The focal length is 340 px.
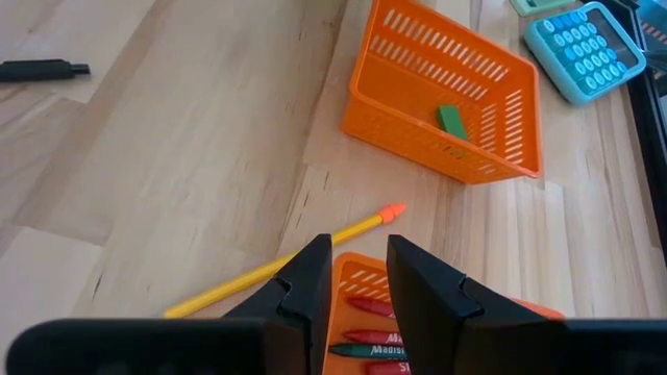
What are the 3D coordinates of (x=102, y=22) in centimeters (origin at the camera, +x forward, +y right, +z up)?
(23.0, -15.6, 11.5)

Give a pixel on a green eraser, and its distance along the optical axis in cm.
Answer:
(449, 119), 29.8 cm

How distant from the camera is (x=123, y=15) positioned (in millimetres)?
237

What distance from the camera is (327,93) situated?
0.273 meters

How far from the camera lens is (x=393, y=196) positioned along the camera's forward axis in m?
0.261

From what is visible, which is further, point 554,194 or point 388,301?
point 554,194

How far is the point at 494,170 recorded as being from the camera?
24.8 cm

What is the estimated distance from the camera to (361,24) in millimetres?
314

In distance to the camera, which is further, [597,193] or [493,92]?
[597,193]

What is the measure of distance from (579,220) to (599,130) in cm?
13.8

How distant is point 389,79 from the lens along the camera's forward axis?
0.298m

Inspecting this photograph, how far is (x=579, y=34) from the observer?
1.287 feet

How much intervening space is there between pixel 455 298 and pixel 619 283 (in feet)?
1.159

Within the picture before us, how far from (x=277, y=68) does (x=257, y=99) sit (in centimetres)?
3.5

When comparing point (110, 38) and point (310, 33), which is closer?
point (110, 38)

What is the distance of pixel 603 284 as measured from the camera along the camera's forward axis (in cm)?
30.6

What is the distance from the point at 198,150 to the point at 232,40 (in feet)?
0.323

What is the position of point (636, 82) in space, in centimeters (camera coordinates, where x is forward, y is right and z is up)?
(43.7, 39.5, 14.0)
